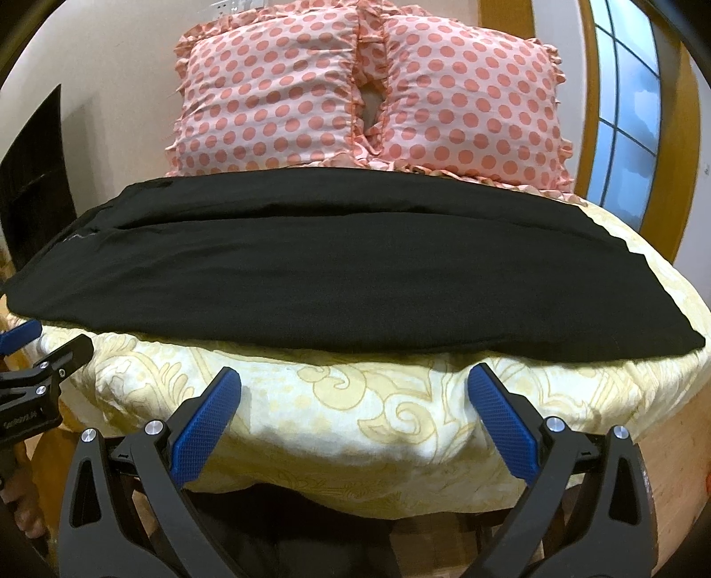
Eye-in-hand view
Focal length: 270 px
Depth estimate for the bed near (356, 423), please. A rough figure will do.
That's 10 cm.
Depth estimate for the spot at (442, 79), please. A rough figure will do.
That's 38 cm.
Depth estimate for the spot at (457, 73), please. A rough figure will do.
That's 37 cm.
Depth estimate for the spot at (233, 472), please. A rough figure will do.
That's 12 cm.
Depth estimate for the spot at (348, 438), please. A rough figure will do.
That's 10 cm.
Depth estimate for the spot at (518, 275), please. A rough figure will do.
That's 15 cm.
